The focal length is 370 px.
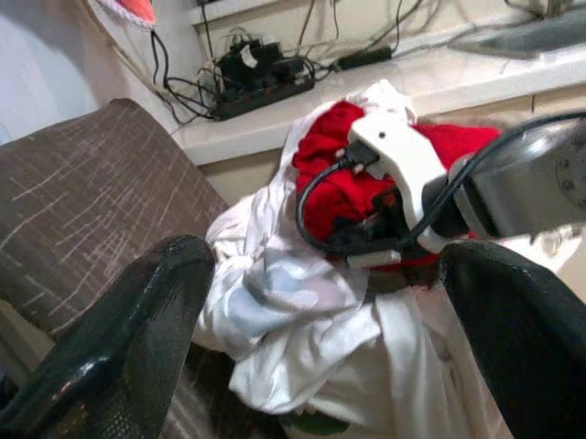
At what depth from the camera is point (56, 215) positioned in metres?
0.31

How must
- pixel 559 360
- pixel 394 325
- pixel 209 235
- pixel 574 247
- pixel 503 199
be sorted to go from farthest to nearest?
pixel 209 235
pixel 574 247
pixel 394 325
pixel 503 199
pixel 559 360

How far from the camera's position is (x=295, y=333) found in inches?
11.22

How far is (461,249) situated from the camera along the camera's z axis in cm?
9.1

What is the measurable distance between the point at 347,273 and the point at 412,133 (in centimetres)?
12.8

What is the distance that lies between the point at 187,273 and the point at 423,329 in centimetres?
23.0

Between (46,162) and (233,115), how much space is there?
42.4 centimetres

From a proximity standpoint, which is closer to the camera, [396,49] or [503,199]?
[503,199]

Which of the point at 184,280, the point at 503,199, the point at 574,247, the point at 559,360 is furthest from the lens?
the point at 574,247

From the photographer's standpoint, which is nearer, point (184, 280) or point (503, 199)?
point (184, 280)

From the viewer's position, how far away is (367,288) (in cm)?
31.6

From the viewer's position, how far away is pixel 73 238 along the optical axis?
316 mm

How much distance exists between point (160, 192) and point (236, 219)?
11.0 cm

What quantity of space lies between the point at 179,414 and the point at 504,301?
333 mm

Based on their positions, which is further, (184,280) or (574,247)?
(574,247)

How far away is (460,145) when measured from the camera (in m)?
0.37

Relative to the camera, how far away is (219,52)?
88.9 centimetres

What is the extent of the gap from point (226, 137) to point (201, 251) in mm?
500

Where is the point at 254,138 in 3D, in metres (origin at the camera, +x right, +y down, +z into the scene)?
(-0.061, -0.130, 0.560)

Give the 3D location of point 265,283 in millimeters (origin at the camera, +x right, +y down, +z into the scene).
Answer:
(-22, 46, 289)

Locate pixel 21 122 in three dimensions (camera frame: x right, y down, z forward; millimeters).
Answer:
(-282, -106, 378)

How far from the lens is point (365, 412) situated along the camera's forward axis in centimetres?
31.1

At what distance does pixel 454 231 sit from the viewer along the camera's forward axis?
239 mm
